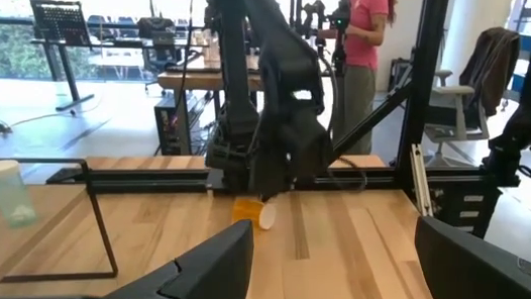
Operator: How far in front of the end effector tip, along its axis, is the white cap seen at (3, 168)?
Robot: 179 mm
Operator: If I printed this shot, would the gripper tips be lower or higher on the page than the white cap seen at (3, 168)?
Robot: lower
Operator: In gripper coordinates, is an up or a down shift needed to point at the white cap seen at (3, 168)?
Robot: down
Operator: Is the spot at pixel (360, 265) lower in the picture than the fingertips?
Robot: yes
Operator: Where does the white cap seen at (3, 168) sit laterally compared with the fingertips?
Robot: 282 mm left
